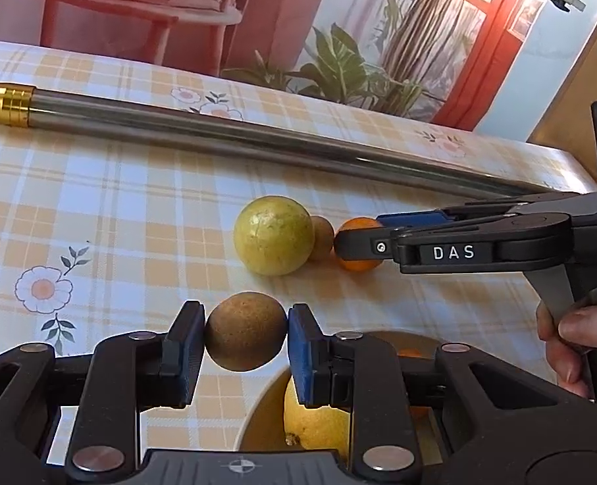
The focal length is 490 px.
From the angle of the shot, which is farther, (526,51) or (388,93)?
(526,51)

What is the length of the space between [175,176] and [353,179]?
0.152m

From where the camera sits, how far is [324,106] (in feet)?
1.625

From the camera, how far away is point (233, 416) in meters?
0.228

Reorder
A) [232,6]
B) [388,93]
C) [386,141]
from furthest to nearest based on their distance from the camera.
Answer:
[388,93] → [232,6] → [386,141]

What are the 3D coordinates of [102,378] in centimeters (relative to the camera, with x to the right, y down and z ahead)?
(-3.5, 2.6, 8.3)

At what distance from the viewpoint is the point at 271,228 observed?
274 millimetres

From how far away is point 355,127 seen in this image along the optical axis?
48.5 cm

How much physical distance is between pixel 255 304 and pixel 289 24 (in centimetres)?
69.4

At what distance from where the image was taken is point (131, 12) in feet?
2.161

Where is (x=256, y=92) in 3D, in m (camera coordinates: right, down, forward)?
(-0.040, -0.147, 0.468)

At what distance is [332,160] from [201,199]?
0.117 metres

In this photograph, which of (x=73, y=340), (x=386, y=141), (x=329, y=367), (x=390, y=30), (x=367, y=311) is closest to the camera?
(x=329, y=367)

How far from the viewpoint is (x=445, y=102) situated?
85.1 cm

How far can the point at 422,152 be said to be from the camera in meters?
0.498

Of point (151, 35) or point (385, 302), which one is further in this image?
point (151, 35)

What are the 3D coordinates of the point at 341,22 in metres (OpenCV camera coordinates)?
(0.077, -0.351, 0.735)

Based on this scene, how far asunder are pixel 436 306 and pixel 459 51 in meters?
0.610

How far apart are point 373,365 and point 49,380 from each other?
6.4 cm

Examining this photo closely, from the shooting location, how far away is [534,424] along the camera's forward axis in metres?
0.068

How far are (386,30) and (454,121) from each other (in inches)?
9.21

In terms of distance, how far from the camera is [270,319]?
13.8cm

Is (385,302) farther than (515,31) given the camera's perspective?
No
